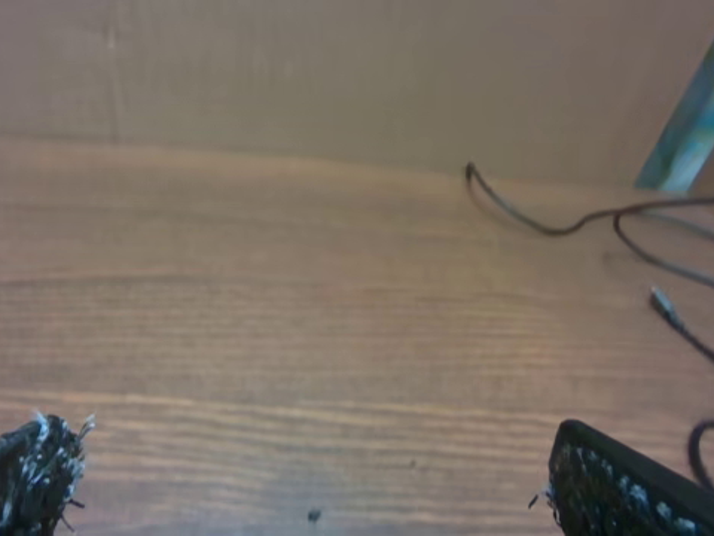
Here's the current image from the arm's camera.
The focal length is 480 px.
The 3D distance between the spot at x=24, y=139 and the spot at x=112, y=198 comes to 18.5 centimetres.
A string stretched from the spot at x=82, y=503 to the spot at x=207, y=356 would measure 10.8 centimetres.
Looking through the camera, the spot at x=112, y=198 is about 44.3 centimetres away.
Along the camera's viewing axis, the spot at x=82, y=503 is 21.5 centimetres out.
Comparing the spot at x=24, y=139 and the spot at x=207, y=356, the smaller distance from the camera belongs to the spot at x=207, y=356.
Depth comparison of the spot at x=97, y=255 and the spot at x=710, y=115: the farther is the spot at x=710, y=115.
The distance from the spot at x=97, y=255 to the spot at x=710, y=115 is 72.2 centimetres.
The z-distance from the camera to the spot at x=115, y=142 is 54.9 centimetres.
